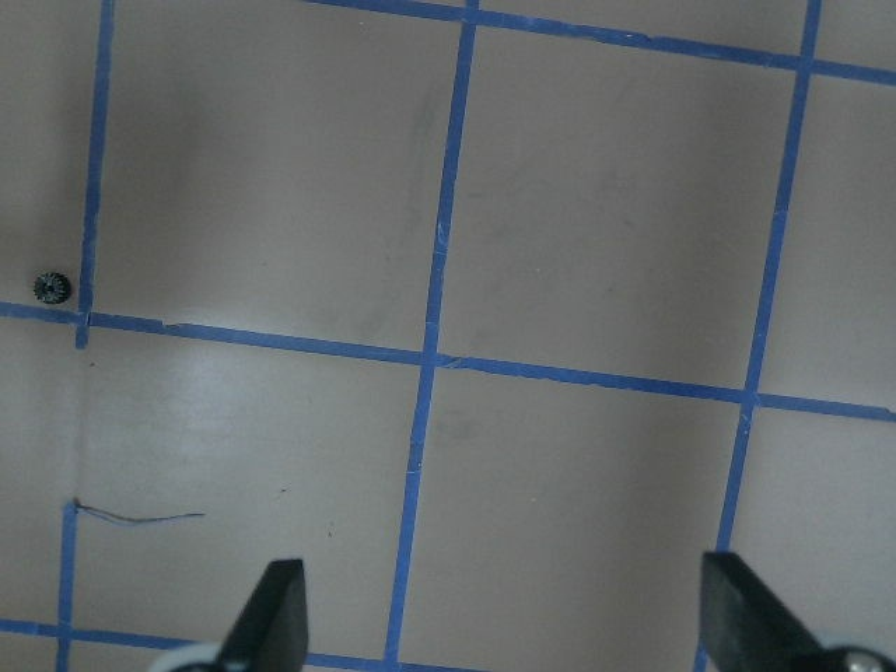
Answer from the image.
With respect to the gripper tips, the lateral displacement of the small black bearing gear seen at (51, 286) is 294 mm to the left.
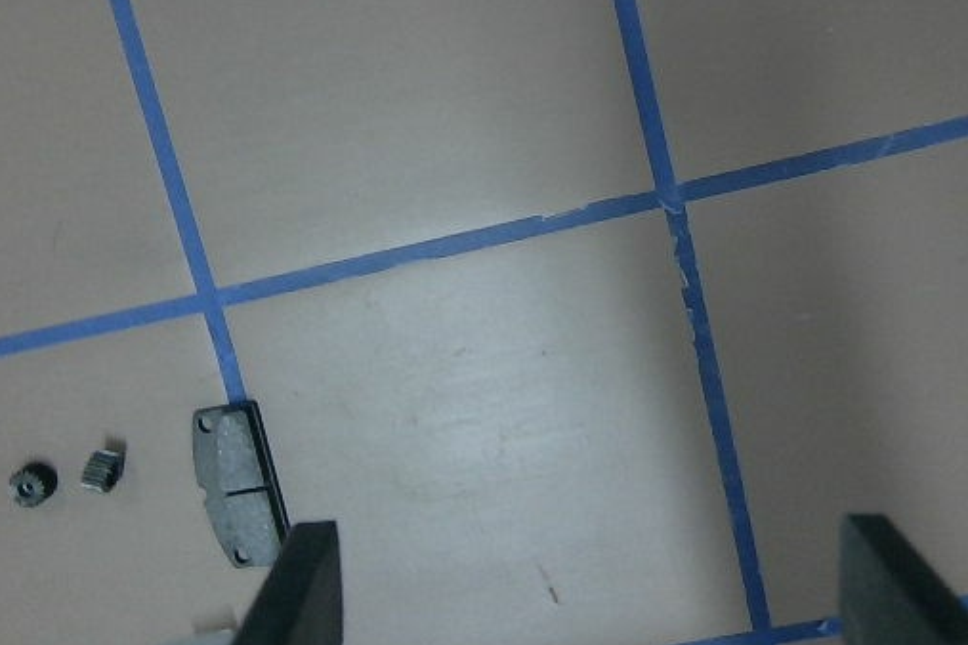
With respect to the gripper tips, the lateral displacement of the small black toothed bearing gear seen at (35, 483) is 269 mm to the left.
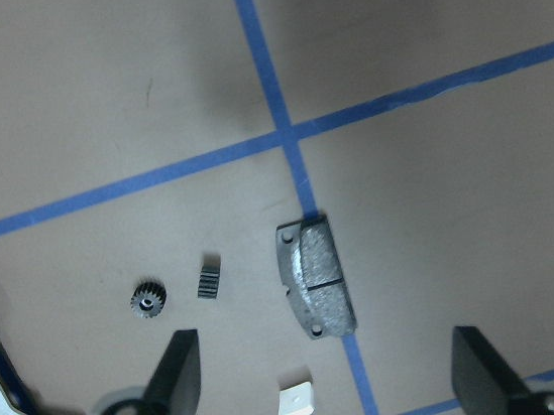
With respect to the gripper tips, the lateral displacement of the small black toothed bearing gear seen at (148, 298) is 105 mm to the left.
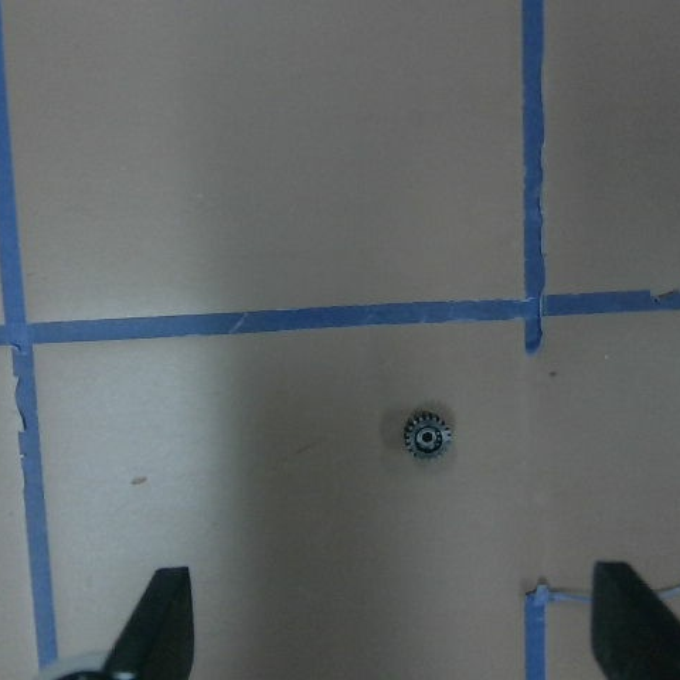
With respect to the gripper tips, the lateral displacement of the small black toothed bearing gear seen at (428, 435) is 30 mm to the right.
